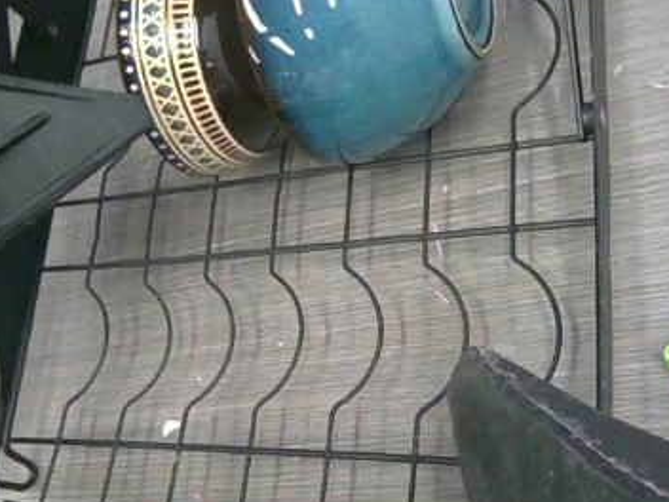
> Quick one: depth of the surface at (x=221, y=109)? [mm]
331 millimetres
> How far are the surface at (x=504, y=409) and the surface at (x=335, y=244) from each other? [mm]
231 millimetres
> depth from camera for the surface at (x=504, y=409)
[mm]
124 millimetres
> For this image, determine the depth of the surface at (x=593, y=164). [mm]
322 millimetres
> How far off is the surface at (x=227, y=48) from whoever took this picture? [mm]
322 millimetres
> Please tell me the depth of the surface at (x=335, y=244) as seen from the camera. [mm]
352 millimetres
> So is the surface at (x=483, y=168) further from the camera than 300 millimetres, would you say? (yes/no)
yes
